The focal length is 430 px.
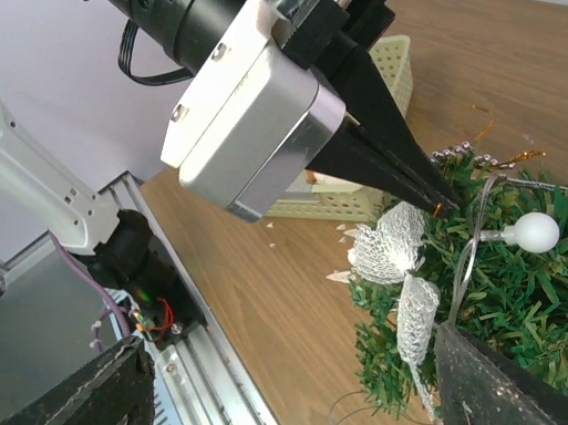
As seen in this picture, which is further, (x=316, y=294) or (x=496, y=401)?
(x=316, y=294)

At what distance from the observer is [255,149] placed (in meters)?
0.107

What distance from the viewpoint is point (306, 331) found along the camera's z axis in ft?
1.605

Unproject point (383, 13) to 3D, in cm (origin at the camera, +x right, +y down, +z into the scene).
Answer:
(4.3, -8.5, 18.3)

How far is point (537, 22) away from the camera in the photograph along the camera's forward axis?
650 millimetres

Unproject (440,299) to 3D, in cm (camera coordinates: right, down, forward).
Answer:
(6.7, 3.7, 18.5)

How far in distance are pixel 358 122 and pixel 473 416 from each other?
0.112 meters

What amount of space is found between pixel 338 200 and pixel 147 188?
1.349 ft

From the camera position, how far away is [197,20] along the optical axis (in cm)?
16.5

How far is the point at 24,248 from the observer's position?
2.634 feet

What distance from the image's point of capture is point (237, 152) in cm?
10.6

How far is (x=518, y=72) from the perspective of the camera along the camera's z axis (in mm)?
603

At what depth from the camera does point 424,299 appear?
187mm

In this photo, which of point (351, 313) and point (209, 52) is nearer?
point (209, 52)

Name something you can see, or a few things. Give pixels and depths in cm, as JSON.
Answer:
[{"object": "tree", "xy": [535, 283], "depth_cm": 17.2}]

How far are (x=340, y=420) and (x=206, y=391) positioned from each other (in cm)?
16.2

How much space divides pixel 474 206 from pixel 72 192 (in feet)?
1.337
